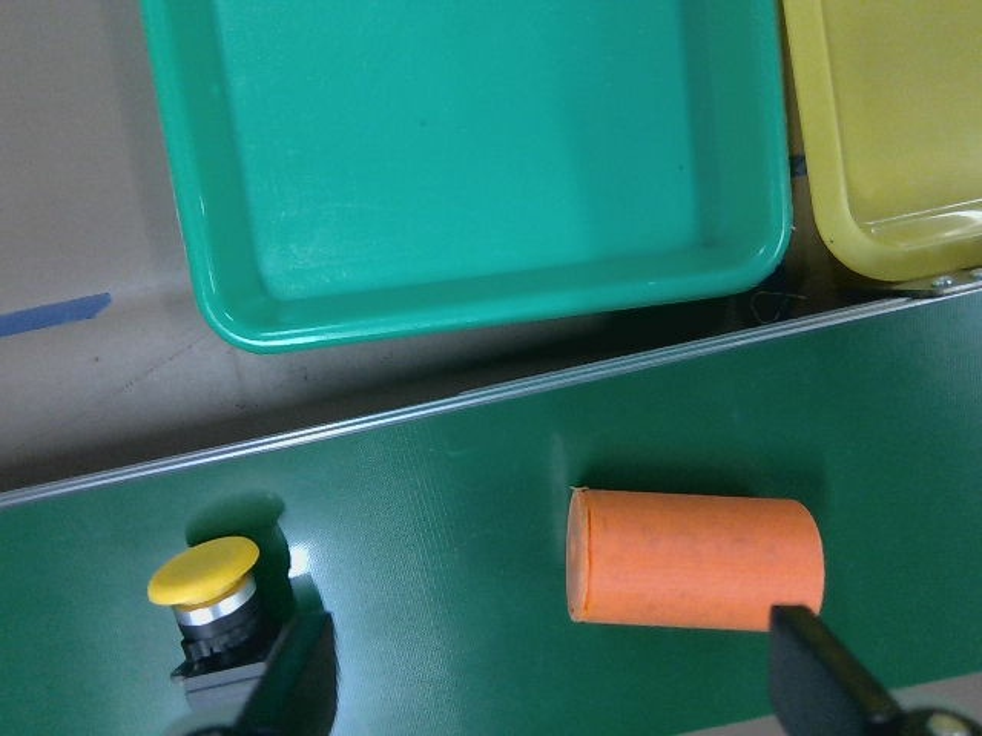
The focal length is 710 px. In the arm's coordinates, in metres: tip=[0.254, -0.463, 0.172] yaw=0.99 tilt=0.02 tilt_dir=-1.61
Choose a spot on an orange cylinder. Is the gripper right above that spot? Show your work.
Orange cylinder: at (652, 558)
Spot straight below the gripper: (532, 492)
Error right in the image: about 0.040 m
Error up in the image: about -0.016 m
Image right, in the arm's axes = (cos(yaw), sin(yaw)) = (cos(0.99), sin(0.99)) = (0.549, 0.836)
Image up, in the arm's axes = (-sin(yaw), cos(yaw)) = (-0.836, 0.549)
Move = error right * image right + error up * image up = 0.040 * (0.549, 0.836) + (-0.016) * (-0.836, 0.549) = (0.035, 0.025) m
Target = tip + move = (0.254, -0.463) + (0.035, 0.025) = (0.289, -0.438) m
Length of the move = sqrt(0.035^2 + 0.025^2) = 0.043 m
Lined up (within 0.02 m)? 0.043 >= 0.02, so no
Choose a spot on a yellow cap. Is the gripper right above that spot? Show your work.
Yellow cap: at (206, 571)
Spot straight below the gripper: (532, 492)
Error right in the image: about -0.118 m
Error up in the image: about -0.022 m
Image right, in the arm's axes = (cos(yaw), sin(yaw)) = (cos(0.99), sin(0.99)) = (0.549, 0.836)
Image up, in the arm's axes = (-sin(yaw), cos(yaw)) = (-0.836, 0.549)
Move = error right * image right + error up * image up = -0.118 * (0.549, 0.836) + (-0.022) * (-0.836, 0.549) = (-0.046, -0.111) m
Target = tip + move = (0.254, -0.463) + (-0.046, -0.111) = (0.208, -0.574) m
Length of the move = sqrt((-0.046)^2 + (-0.111)^2) = 0.120 m
Lined up (within 0.02 m)? 0.120 >= 0.02, so no
